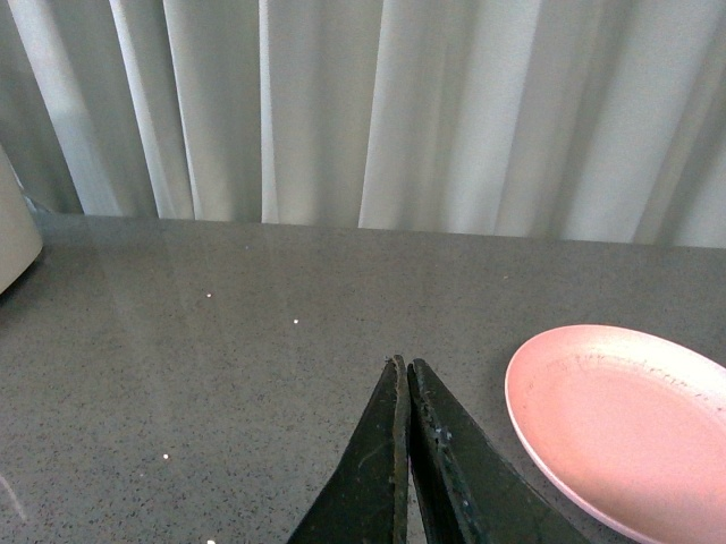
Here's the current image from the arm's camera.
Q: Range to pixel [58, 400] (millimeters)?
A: 408 mm.
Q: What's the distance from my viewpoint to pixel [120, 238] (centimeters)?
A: 68.1 cm.
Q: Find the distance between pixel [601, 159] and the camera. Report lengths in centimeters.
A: 62.4 cm.
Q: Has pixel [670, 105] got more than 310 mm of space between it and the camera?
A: Yes.
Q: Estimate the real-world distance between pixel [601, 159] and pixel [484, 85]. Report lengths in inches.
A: 7.8 in.
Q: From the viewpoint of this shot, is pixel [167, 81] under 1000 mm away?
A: Yes.
